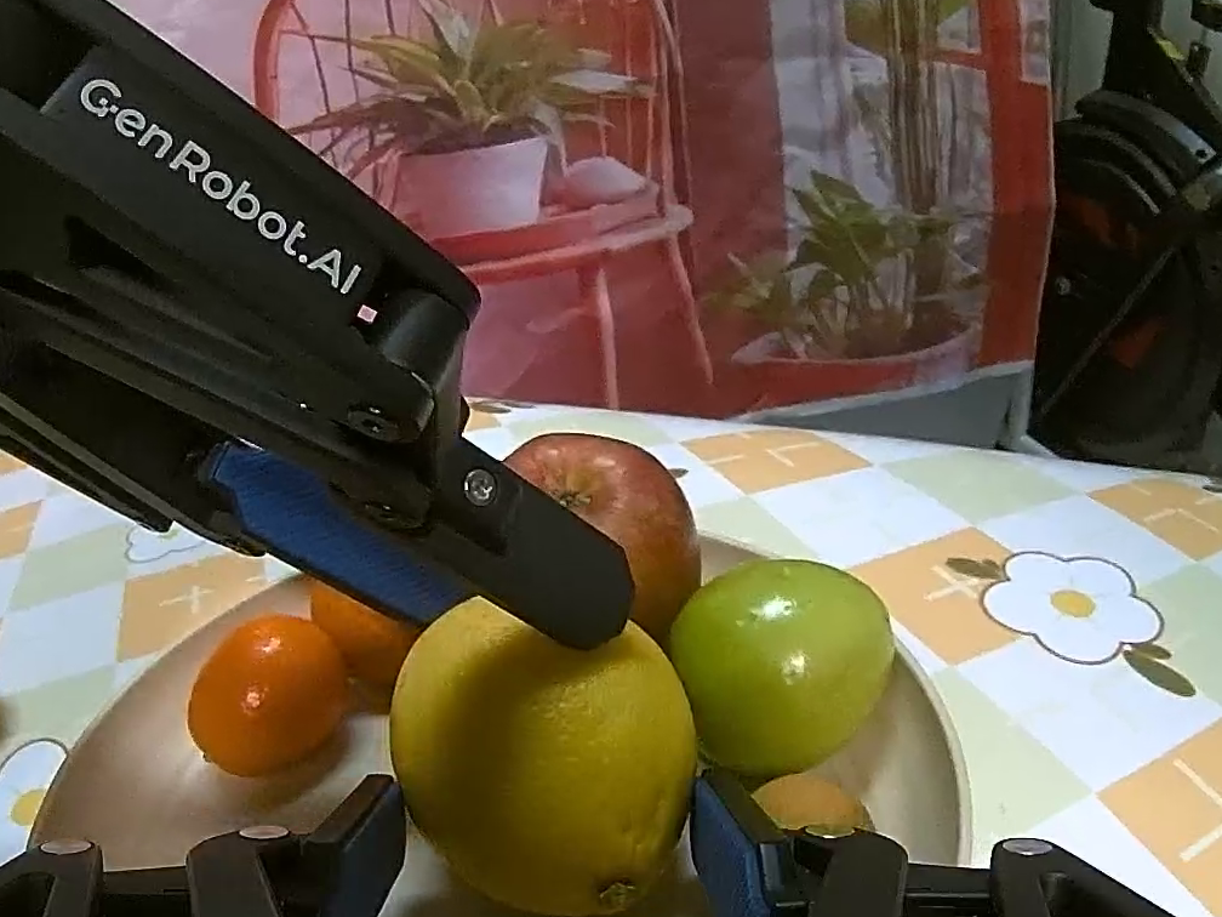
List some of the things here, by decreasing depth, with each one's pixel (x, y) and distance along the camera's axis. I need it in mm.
- orange tangerine: [373, 645]; 216 mm
- orange tangerine: [274, 690]; 200 mm
- red apple: [617, 487]; 198 mm
- green apple: [778, 664]; 170 mm

